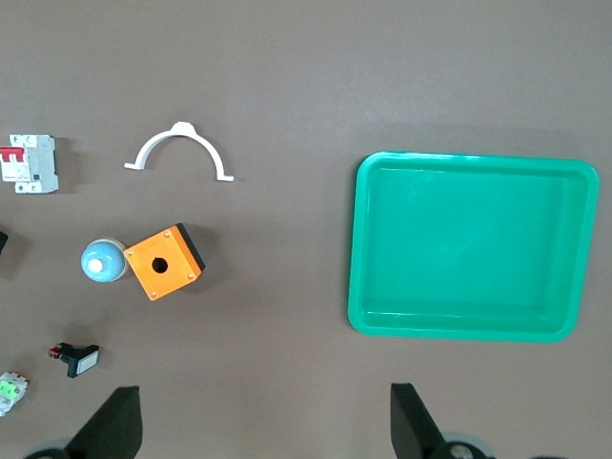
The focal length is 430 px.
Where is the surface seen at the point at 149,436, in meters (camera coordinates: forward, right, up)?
(0.672, -0.253, -0.337)

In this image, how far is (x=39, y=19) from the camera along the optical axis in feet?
1.854

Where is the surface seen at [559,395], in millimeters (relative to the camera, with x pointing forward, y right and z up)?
(666, 397, -261)

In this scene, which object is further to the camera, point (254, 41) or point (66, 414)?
point (66, 414)

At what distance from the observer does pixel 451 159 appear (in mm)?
581

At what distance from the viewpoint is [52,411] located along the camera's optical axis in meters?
0.663

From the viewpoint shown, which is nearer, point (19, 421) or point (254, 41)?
point (254, 41)

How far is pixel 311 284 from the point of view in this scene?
633 millimetres

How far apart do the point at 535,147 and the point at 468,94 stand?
0.399 ft

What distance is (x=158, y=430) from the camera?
67.1cm

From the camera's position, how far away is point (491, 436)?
677 millimetres

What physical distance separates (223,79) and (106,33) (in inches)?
6.69

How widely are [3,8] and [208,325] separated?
52.1 centimetres

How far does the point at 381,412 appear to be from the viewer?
669 mm

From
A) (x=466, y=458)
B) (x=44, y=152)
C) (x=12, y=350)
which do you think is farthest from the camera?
(x=12, y=350)

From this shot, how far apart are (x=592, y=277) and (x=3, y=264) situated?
0.880m

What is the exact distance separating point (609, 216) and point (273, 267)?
491 millimetres

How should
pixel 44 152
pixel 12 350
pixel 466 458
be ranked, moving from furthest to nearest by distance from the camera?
pixel 12 350 → pixel 44 152 → pixel 466 458

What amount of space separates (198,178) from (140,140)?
9.7 centimetres

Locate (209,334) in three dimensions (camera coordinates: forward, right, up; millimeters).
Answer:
(644, -148, -161)

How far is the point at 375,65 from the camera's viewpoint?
0.581m

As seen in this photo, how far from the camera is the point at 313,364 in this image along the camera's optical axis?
25.76 inches
